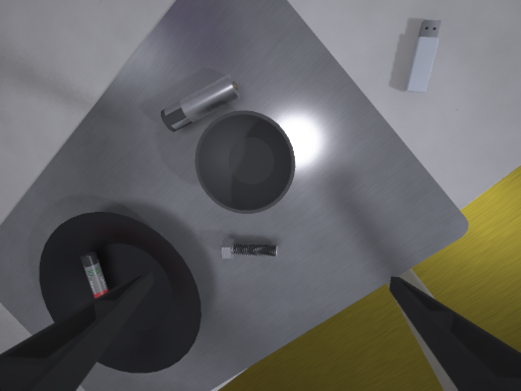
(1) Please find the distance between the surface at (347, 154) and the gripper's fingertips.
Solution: ~15 cm
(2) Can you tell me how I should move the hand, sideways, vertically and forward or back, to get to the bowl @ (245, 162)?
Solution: 2 cm left, 4 cm up and 13 cm forward
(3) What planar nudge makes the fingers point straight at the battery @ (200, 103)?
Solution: 6 cm left and 9 cm up
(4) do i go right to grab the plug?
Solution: Yes
